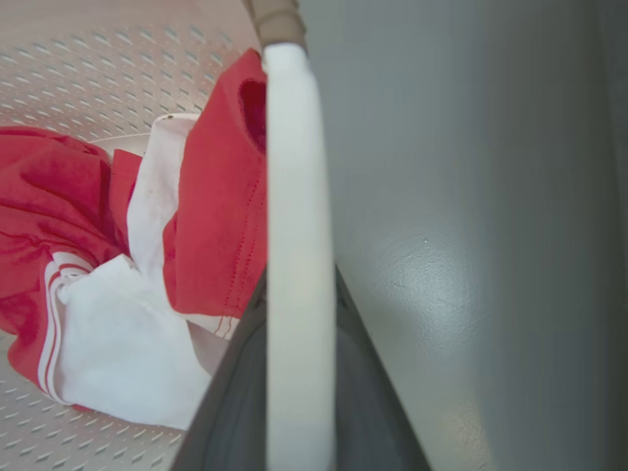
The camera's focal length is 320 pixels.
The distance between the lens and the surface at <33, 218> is 6.3 inches.
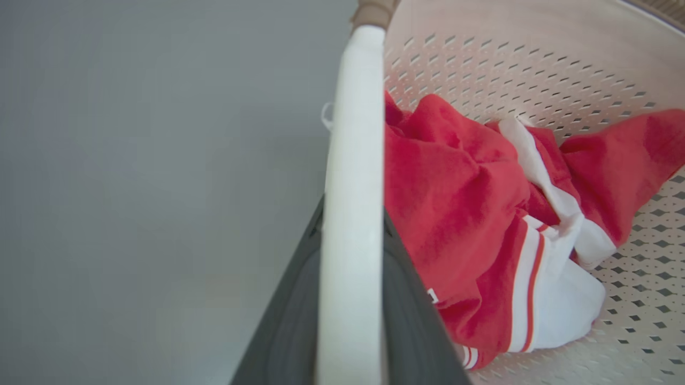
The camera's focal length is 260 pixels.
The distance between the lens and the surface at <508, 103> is 8.6 inches.
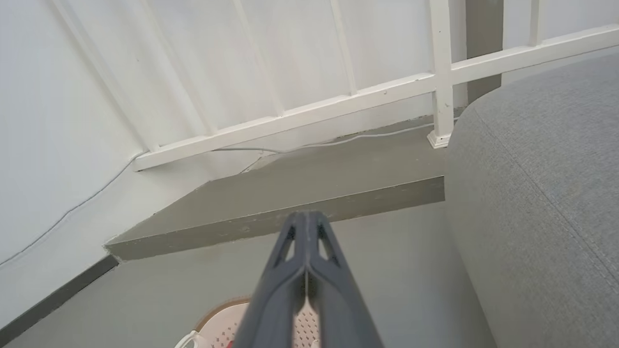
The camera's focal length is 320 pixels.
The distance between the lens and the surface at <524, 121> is 14.1 inches.
